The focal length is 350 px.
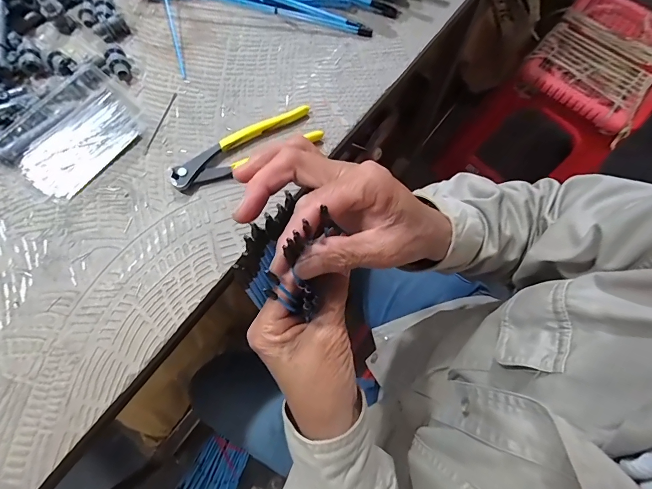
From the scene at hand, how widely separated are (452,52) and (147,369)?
109.7cm

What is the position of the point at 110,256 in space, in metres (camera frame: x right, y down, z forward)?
(-0.220, 0.012, 0.359)

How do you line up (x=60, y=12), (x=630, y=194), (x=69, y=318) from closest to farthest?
(x=630, y=194)
(x=69, y=318)
(x=60, y=12)

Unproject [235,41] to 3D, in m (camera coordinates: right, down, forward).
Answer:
(-0.112, -0.252, 0.436)

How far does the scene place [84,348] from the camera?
333 millimetres

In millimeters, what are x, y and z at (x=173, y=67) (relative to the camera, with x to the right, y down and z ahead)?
(-184, -213, 424)

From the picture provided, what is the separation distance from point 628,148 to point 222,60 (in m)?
1.611

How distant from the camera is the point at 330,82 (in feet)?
1.378

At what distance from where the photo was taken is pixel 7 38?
404mm

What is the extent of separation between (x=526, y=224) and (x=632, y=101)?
656mm

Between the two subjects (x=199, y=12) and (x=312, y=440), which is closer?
(x=312, y=440)

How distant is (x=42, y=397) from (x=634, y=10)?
1.246m

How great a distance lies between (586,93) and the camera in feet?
2.433

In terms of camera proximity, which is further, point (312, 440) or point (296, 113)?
point (296, 113)

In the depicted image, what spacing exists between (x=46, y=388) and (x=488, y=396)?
0.377 metres

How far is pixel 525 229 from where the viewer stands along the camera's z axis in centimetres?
32.3

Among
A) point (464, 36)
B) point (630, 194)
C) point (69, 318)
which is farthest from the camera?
point (464, 36)

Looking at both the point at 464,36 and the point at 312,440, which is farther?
the point at 464,36

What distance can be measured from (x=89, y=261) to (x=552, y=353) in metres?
0.413

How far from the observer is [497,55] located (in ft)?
3.202

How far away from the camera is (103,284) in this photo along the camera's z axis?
351 mm

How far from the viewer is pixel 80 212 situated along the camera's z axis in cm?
37.3

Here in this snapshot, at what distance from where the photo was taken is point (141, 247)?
36.2 centimetres
